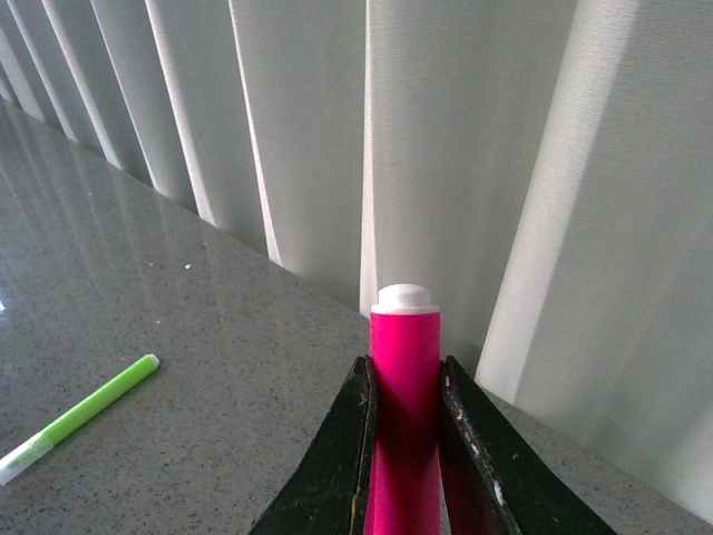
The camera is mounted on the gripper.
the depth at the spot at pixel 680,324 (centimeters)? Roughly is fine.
30
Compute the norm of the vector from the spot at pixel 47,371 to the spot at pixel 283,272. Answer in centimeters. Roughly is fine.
25
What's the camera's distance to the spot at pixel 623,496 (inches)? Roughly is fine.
12
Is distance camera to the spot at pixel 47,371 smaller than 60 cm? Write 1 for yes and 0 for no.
1
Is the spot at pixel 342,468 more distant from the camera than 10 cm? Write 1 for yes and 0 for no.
0
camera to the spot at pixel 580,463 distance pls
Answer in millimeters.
328
